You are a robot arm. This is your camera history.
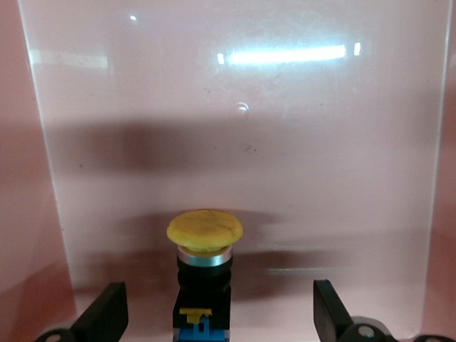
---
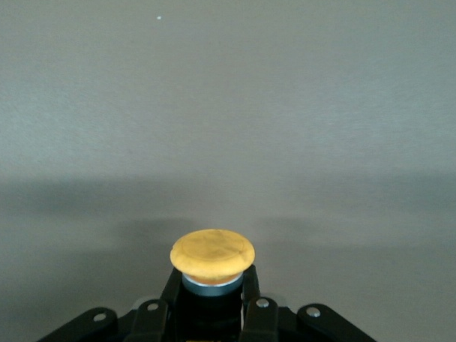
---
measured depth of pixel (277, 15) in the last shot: 23 cm
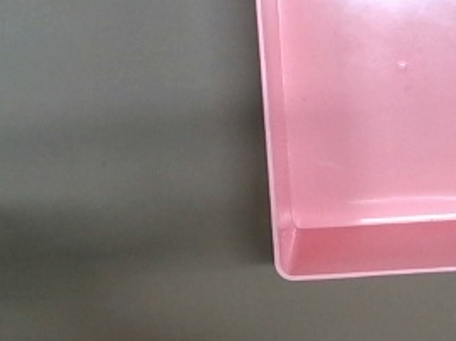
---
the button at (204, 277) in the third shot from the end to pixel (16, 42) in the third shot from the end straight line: 15 cm
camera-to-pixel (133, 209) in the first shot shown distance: 18 cm
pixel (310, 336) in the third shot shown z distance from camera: 65 cm
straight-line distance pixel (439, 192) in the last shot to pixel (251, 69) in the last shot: 21 cm
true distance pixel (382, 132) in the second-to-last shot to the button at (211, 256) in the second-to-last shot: 18 cm
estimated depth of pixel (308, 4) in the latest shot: 57 cm
